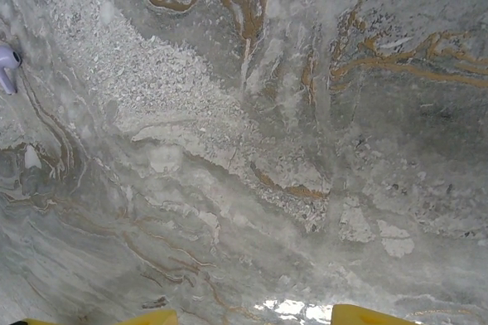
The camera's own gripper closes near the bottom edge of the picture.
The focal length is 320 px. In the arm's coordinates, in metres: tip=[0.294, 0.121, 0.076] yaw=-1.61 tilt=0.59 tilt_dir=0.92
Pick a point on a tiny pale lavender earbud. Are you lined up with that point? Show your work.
Tiny pale lavender earbud: pixel (5, 58)
Spot straight below the gripper: (318, 261)
Gap right in the picture ≈ -0.219 m
Gap up in the picture ≈ 0.121 m
Picture right, in the arm's axes = (cos(yaw), sin(yaw)) = (cos(-1.61), sin(-1.61)) = (-0.039, -0.999)
Picture up, in the arm's axes = (-sin(yaw), cos(yaw)) = (0.999, -0.039)
Move = gap right * picture right + gap up * picture up = -0.219 * (-0.039, -0.999) + 0.121 * (0.999, -0.039) = (0.129, 0.214) m
Goal = tip + move = (0.294, 0.121) + (0.129, 0.214) = (0.423, 0.335) m
Length of the move = sqrt(0.129^2 + 0.214^2) = 0.250 m
Lined up (within 0.02 m)? 0.250 >= 0.02, so no
